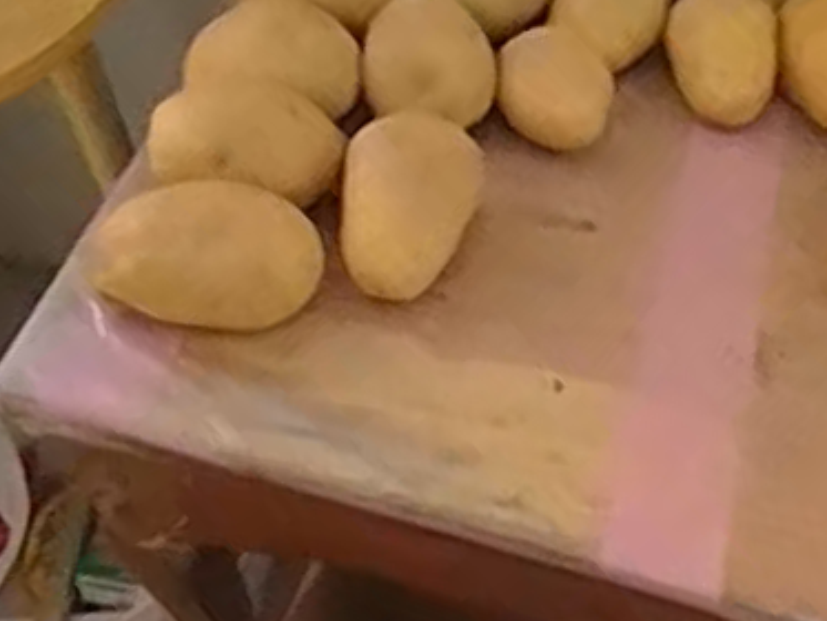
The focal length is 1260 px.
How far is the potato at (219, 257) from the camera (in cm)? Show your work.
Edges: (90, 239), (325, 269)
Physical size ~ 9.6 cm
Apparent size = sqrt((325 - 90)**2 + (269 - 239)**2) = 237 px
Depth = focal length * physical size / apparent size = 1260 * 9.6 / 237 = 51.0 cm
